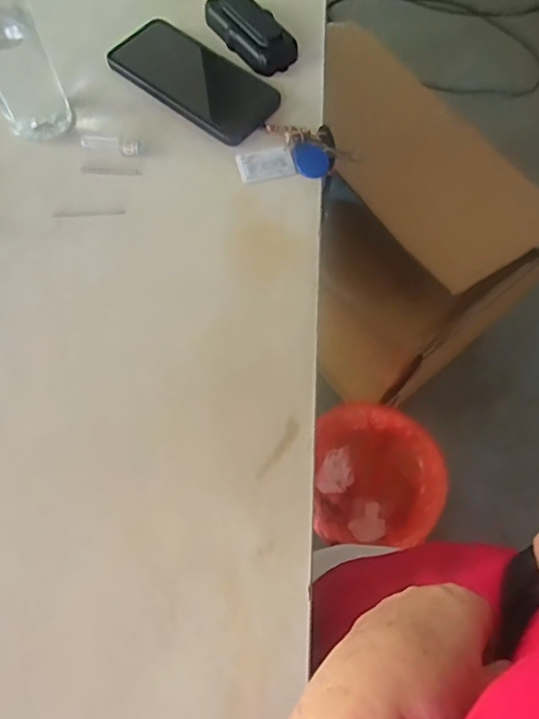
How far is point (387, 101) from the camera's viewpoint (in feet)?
3.301

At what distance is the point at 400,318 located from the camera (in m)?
0.861

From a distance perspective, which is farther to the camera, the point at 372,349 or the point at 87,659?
the point at 372,349

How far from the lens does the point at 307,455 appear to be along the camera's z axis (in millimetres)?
385

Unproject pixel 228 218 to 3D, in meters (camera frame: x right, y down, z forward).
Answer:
(-0.035, -0.118, 0.448)

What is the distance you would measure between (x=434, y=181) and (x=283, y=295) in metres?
0.724

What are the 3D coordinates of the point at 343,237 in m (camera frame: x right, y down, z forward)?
(0.119, -0.197, 0.858)

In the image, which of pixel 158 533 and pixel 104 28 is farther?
pixel 104 28

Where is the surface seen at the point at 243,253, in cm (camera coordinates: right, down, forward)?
(-2.1, -8.5, 43.1)

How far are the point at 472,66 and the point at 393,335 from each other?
1307mm

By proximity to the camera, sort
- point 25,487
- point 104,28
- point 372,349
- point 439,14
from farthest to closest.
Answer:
point 439,14, point 372,349, point 104,28, point 25,487

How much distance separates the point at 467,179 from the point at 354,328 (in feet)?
1.195

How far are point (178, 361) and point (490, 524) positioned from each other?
2.873ft

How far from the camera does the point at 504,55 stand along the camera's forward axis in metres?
1.702

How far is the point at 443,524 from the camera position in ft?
3.749

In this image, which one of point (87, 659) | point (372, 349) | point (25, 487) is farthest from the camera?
point (372, 349)

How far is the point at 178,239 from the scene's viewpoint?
0.445 m

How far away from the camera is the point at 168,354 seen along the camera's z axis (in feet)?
1.349

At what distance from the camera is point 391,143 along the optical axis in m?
1.024

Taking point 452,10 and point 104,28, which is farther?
point 452,10

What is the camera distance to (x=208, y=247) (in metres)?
0.439

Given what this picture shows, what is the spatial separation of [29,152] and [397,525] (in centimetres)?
80.0

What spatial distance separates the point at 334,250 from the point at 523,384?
662mm
